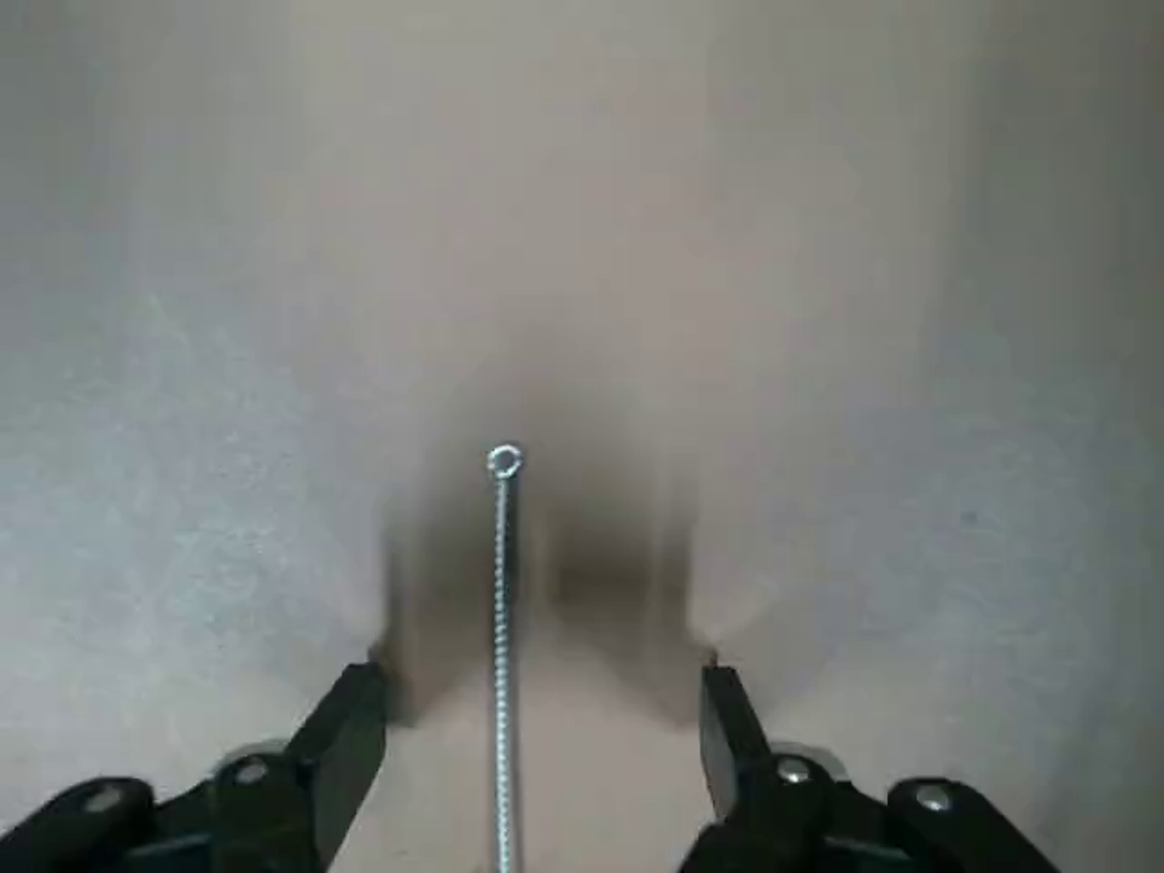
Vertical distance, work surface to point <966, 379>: 0 cm
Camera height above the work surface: 14 cm
